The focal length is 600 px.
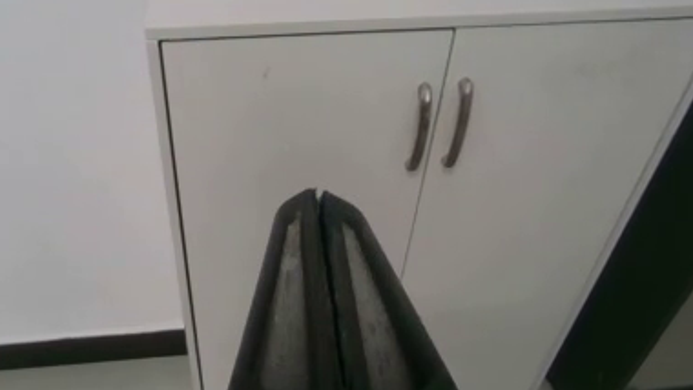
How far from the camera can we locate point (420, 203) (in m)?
0.62

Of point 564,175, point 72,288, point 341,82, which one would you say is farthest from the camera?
point 72,288

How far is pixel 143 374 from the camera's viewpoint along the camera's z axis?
1.05 meters

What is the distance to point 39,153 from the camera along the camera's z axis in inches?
30.84

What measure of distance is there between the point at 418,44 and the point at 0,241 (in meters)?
0.71

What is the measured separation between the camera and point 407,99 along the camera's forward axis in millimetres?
535

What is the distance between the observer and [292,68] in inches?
19.12

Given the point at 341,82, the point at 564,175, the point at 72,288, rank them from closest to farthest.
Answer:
1. the point at 341,82
2. the point at 564,175
3. the point at 72,288

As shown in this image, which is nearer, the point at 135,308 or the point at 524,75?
the point at 524,75

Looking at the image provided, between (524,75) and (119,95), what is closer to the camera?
(524,75)

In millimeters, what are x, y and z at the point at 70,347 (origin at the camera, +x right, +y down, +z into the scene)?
(-499, 274, 1016)

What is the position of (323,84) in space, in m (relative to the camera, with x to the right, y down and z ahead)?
(-0.020, -0.091, 0.503)

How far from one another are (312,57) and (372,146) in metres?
0.11

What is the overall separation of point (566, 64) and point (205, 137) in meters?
0.32

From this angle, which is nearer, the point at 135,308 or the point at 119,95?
the point at 119,95

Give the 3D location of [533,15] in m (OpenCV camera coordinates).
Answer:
(0.148, -0.144, 0.517)

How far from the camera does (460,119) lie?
0.56m

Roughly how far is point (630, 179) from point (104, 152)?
2.119ft

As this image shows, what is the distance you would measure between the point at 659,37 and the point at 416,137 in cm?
22.2

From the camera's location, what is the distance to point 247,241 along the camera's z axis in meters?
0.59

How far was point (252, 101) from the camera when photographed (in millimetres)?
492

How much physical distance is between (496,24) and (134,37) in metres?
0.43

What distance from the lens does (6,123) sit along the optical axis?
0.75 m
